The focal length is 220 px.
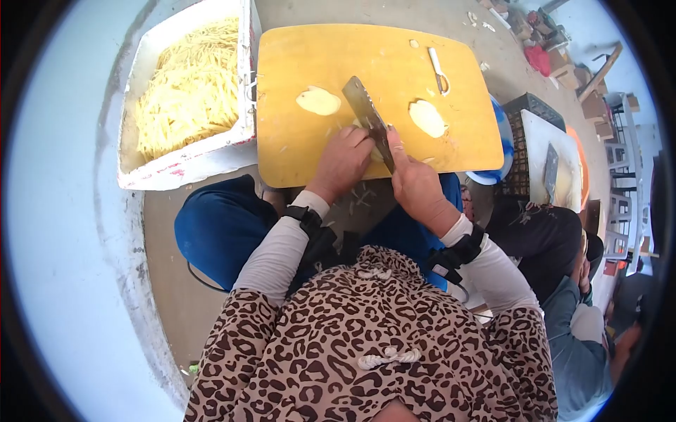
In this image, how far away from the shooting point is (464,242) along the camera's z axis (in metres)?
0.266

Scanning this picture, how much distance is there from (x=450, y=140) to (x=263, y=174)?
15.84 inches

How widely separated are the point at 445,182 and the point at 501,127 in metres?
0.496

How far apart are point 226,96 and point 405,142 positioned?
1.388 ft

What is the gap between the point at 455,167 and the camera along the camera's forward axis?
43.0 centimetres

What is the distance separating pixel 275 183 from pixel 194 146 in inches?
8.13

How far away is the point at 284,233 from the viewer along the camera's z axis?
0.291 metres

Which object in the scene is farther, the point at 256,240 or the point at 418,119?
the point at 418,119

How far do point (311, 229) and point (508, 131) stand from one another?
824 mm

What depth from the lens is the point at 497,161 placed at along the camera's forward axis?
0.447 m

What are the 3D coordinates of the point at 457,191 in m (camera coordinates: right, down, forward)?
(0.285, -0.034, 0.466)

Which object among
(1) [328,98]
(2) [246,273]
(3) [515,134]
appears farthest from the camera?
(3) [515,134]

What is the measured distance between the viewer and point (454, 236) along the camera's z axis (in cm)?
27.1

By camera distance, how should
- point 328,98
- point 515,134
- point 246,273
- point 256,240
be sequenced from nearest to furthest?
point 246,273
point 256,240
point 328,98
point 515,134

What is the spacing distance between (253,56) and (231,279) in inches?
19.20

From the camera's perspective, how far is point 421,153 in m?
0.420

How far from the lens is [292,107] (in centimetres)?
38.5

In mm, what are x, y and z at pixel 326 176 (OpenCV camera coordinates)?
(-20, -47, 348)

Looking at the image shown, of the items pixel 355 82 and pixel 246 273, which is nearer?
pixel 246 273

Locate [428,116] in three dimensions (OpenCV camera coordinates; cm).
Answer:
(19.2, -19.2, 40.8)

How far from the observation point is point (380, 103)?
0.406 m

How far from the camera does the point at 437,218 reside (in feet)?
0.929

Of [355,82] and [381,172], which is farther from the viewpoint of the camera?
[381,172]
